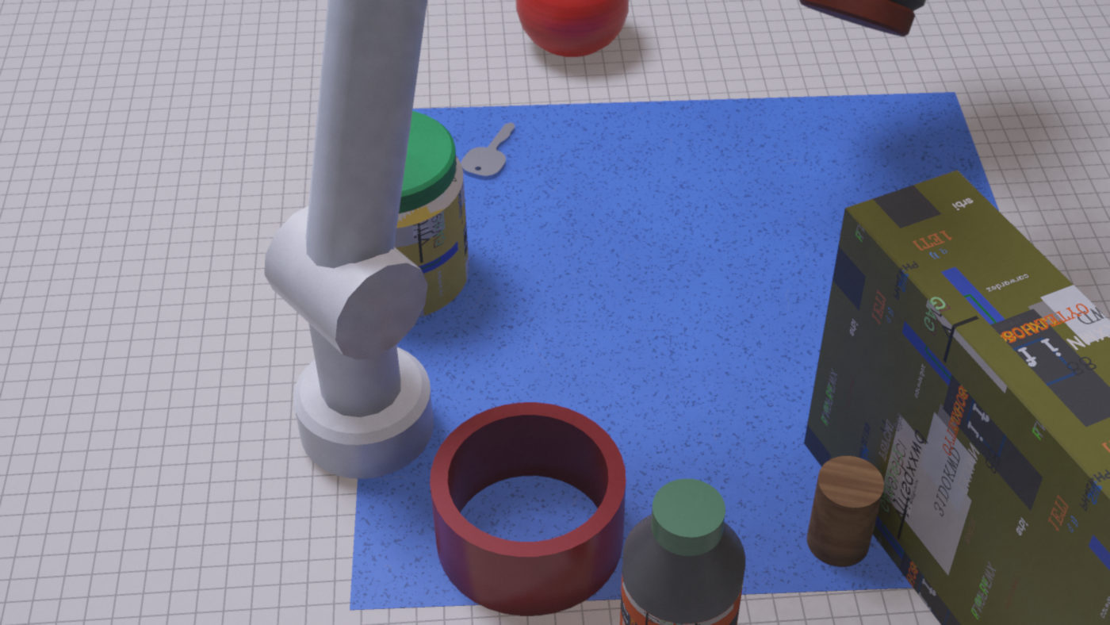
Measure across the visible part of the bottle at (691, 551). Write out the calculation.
Real span: about 5.1 cm
Edge pixels: (623, 551), (744, 551)
Apparent span = 744 - 623 = 121 px
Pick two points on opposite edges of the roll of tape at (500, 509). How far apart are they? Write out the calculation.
Real span: about 8.8 cm
Edge pixels: (433, 509), (624, 509)
Apparent span = 624 - 433 = 191 px
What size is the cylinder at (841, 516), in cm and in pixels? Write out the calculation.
Real span: about 5.6 cm
Edge pixels: (830, 565), (856, 457)
Apparent span = sqrt((856 - 830)^2 + (565 - 457)^2) = 111 px
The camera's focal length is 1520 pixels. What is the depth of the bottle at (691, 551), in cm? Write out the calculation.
Distance from the camera = focal length * real span / apparent span = 1520 * 5.1 / 121 = 64.1 cm
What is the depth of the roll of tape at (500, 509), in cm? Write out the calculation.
Distance from the camera = focal length * real span / apparent span = 1520 * 8.8 / 191 = 70.0 cm
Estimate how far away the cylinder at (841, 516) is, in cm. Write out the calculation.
Distance from the camera = focal length * real span / apparent span = 1520 * 5.6 / 111 = 76.7 cm
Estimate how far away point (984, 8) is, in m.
1.067
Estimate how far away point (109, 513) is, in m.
0.762
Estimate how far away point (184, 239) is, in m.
0.904
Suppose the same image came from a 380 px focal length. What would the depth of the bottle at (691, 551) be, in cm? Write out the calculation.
Distance from the camera = focal length * real span / apparent span = 380 * 5.1 / 121 = 16.0 cm
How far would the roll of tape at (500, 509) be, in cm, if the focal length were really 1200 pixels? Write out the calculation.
Distance from the camera = focal length * real span / apparent span = 1200 * 8.8 / 191 = 55.3 cm
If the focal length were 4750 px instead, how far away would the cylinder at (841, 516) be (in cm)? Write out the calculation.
Distance from the camera = focal length * real span / apparent span = 4750 * 5.6 / 111 = 239.6 cm
